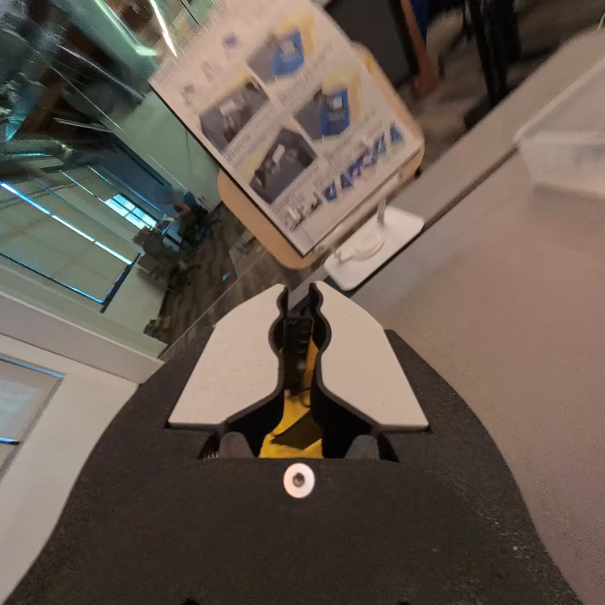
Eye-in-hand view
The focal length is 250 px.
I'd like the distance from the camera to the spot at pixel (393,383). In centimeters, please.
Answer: The spot at pixel (393,383) sits about 7.4 centimeters away.
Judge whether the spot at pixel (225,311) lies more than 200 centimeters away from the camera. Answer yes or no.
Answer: Yes.
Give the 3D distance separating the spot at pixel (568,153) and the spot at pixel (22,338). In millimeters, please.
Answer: Straight line: 3786 millimeters.
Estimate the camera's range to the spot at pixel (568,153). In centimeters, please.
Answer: I'd say 33.9 centimeters.
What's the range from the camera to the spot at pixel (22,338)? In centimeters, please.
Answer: That's 247.0 centimeters.
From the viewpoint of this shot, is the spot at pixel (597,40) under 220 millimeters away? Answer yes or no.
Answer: No.
